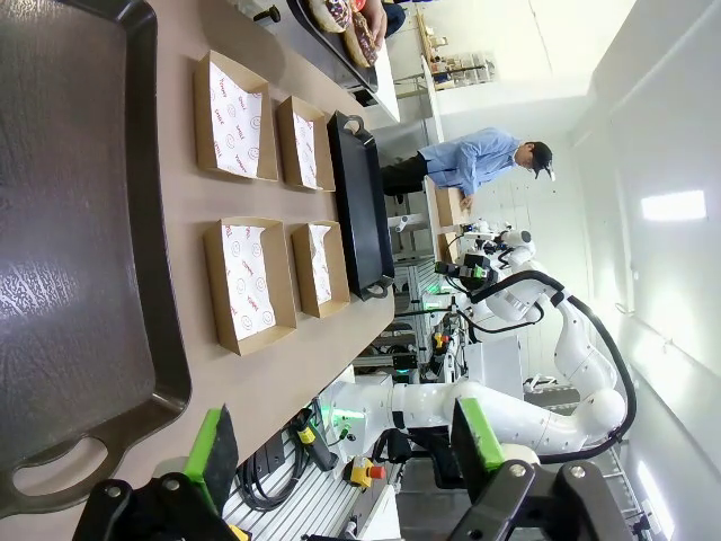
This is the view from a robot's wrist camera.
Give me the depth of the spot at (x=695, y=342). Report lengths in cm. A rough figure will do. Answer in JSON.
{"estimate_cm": 209}
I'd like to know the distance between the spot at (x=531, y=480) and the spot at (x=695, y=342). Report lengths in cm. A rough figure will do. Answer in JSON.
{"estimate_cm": 309}
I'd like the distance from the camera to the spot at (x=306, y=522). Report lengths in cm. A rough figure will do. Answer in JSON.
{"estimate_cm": 80}
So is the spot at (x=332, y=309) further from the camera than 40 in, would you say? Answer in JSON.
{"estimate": false}
